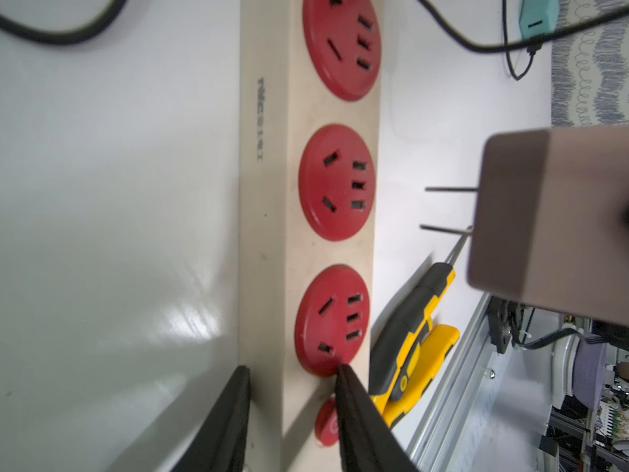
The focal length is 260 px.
Please report the up or down distance, in the wrist camera image, between the gripper's pointing line and the small red button at (325,424). [m] Leave out the unit. Positive means up.
-0.008

